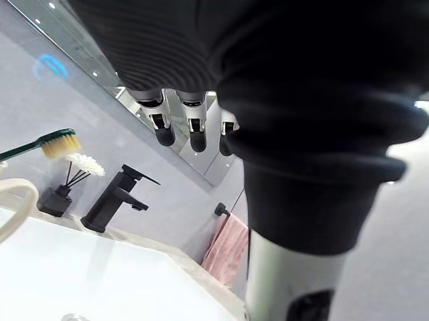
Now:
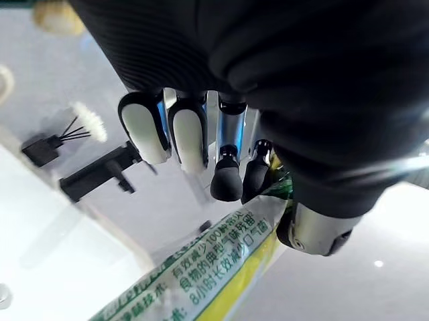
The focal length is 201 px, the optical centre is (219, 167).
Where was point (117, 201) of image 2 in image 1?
[135, 217]
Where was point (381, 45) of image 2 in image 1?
on the gripper
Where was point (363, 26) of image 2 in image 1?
on the gripper
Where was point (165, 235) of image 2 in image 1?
[186, 228]
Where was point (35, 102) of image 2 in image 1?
[31, 165]
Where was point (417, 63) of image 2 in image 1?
on the gripper
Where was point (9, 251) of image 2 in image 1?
[68, 292]
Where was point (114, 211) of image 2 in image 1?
[135, 226]
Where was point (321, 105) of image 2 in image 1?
on the gripper
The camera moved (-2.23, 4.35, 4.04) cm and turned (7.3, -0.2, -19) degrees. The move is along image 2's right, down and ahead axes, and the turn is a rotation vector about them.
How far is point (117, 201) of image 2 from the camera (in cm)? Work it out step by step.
Match in image 1: (135, 217)
Lens distortion: small
Without the rotation = (135, 217) rotated by (-7.3, 0.2, 19) degrees = (117, 213)
Disparity in y = 213 - 201 = 12 px
Pixels from centre = 213 - 167 = 46 px
Depth = (focal length * move down - pixels from centre * move ahead) / disparity = (201 * 4.35 - 46 * 4.04) / 12 = (874.35 - 185.84) / 12 = 688.51 / 12 = 57.4 cm
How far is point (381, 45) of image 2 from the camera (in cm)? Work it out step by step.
Match in image 1: it moves with the camera, so can't triangulate
Estimated depth ≈ 4.1 cm
